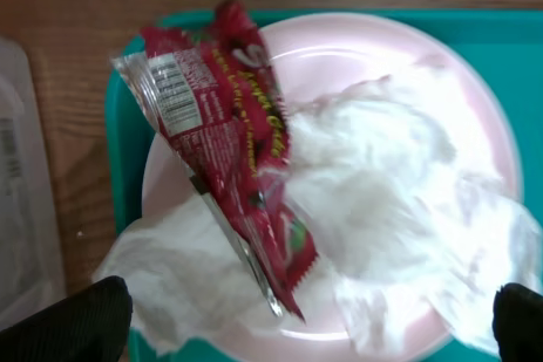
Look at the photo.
If I slice the image with a vertical cut through the gripper, which piece, left or right, would contain the red wrapper?
Left.
If the red wrapper switched sides relative to the gripper, would it end up on the camera's right?
Yes.
